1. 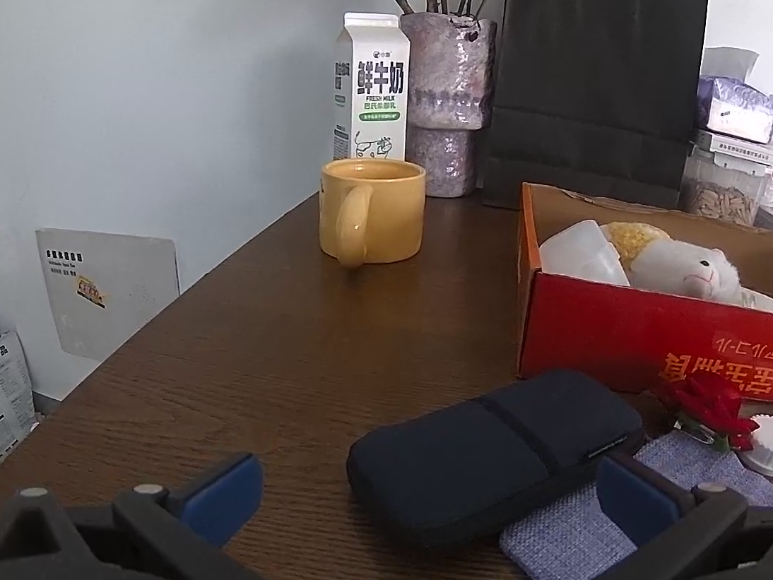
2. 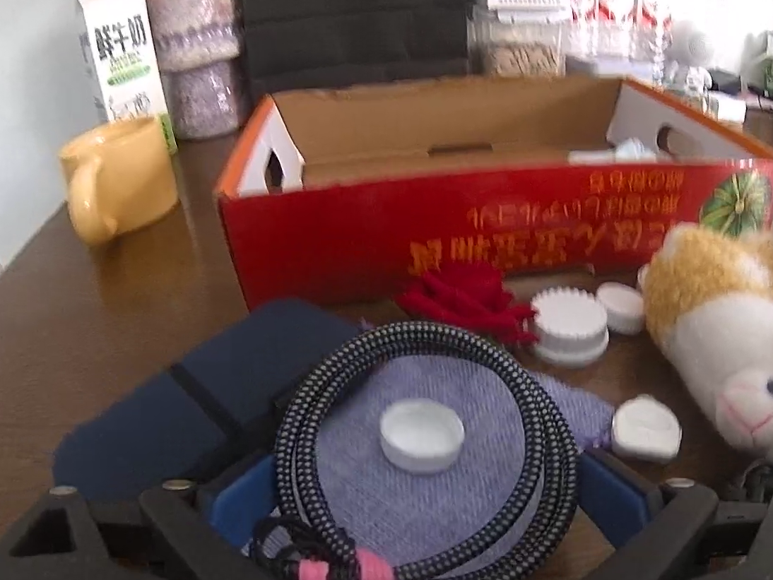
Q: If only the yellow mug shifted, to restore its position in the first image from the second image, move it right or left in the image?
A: Right.
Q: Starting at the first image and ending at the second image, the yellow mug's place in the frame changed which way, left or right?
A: Left.
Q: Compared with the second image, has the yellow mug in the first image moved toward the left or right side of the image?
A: Right.
